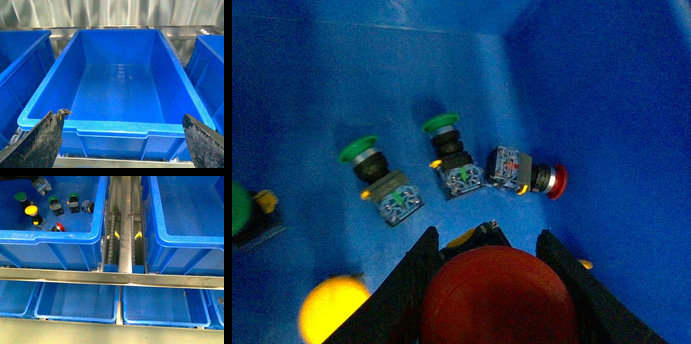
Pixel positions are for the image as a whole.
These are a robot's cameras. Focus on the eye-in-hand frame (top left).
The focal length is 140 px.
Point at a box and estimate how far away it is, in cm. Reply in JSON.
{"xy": [115, 126], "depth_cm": 24.0}
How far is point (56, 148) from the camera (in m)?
0.088
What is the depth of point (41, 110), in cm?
30.3
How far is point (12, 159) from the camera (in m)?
0.062
